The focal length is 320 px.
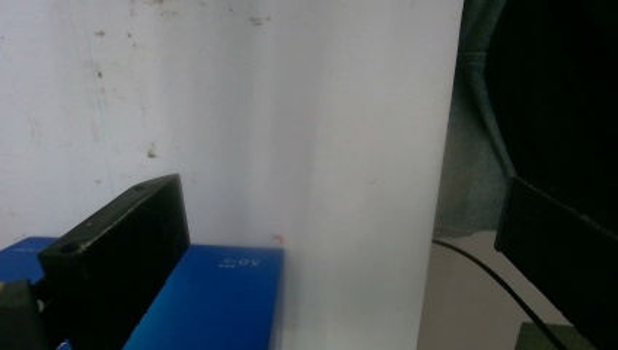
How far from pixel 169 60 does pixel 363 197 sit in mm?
202

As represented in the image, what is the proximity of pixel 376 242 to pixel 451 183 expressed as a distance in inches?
5.30

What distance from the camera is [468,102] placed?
0.36m

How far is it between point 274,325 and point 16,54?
0.30 metres

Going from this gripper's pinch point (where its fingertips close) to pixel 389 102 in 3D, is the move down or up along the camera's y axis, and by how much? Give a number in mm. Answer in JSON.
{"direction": "up", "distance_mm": 69}

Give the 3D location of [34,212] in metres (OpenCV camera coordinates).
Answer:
(-0.256, 0.034, 0.292)

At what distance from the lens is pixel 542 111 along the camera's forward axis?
1.035 ft

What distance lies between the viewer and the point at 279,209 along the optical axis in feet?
0.96

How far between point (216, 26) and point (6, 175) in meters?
0.23

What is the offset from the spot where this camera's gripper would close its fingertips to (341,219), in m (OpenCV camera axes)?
(0.021, 0.034, 0.181)

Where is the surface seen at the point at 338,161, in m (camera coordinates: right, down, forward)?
(0.026, -0.013, 0.280)

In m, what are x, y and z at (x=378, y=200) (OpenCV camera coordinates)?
(0.063, 0.023, 0.290)

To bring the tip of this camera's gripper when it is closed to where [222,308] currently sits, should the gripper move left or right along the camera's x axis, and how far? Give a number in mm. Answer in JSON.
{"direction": "left", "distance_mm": 71}

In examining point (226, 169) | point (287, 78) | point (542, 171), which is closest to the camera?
point (287, 78)

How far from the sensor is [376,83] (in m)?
0.26

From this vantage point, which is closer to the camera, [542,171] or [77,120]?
[77,120]

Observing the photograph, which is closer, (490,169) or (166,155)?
(166,155)

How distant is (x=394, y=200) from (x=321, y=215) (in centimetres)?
6.8

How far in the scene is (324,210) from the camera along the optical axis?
292 millimetres

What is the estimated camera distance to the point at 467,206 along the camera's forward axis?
379 mm

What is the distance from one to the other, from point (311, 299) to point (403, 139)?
181mm

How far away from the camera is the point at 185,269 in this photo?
0.26m

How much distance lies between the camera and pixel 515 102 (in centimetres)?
33.3

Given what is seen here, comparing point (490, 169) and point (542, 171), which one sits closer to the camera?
point (542, 171)

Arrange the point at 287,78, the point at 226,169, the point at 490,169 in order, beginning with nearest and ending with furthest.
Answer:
1. the point at 287,78
2. the point at 226,169
3. the point at 490,169

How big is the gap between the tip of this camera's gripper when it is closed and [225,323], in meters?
0.15

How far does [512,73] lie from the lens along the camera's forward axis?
0.33 m
